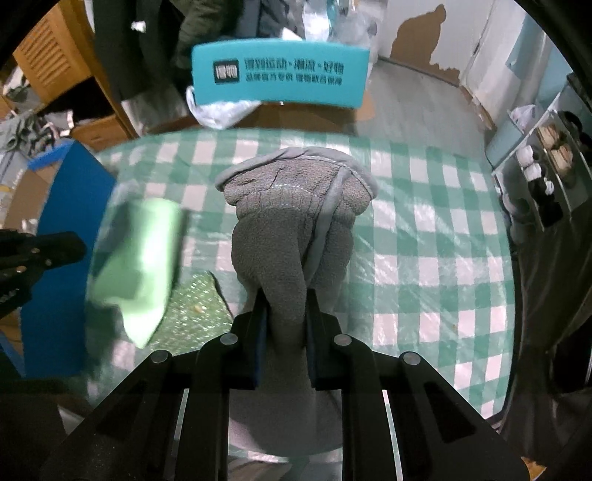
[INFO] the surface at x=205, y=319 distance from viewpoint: 22.4 cm
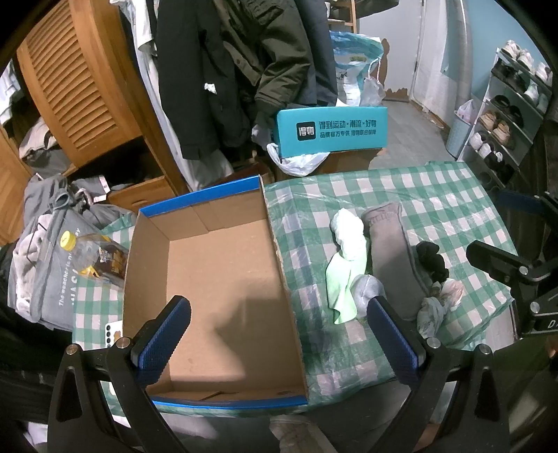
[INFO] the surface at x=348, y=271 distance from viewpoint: 31.4 cm
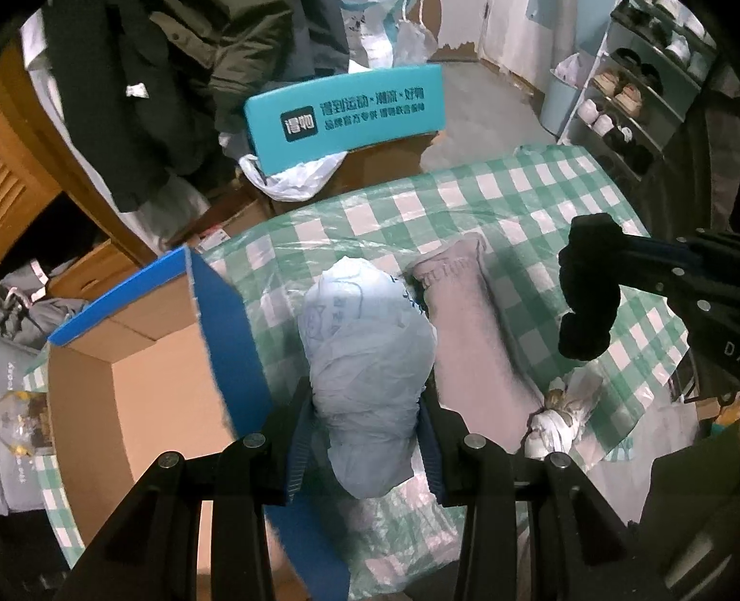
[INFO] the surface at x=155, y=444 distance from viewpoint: 23.3 cm
